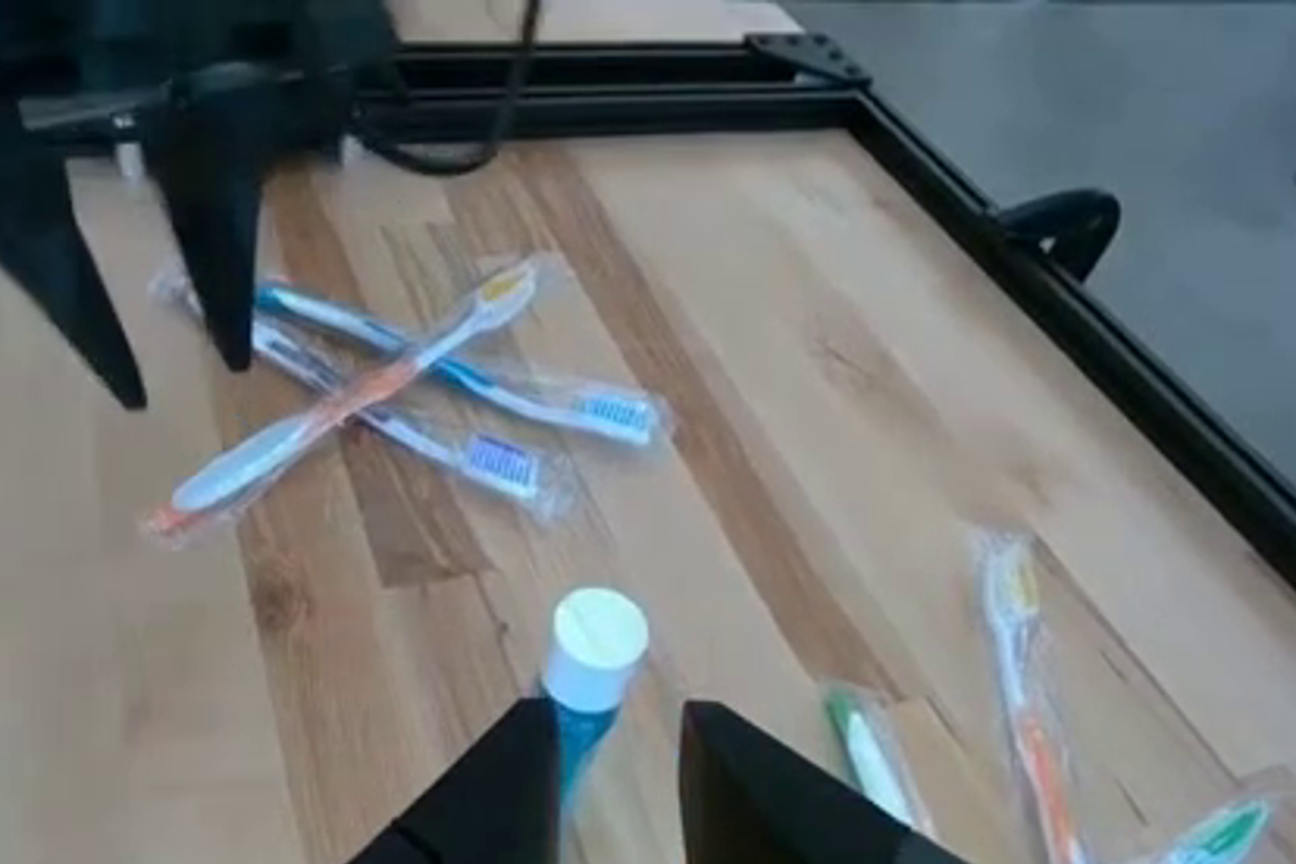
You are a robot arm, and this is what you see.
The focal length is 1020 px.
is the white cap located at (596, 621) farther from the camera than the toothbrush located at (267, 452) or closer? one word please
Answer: closer
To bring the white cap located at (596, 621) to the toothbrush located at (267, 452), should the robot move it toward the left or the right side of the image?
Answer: left
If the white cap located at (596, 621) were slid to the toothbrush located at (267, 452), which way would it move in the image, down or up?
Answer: up
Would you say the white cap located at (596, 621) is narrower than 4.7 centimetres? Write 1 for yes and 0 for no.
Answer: 1
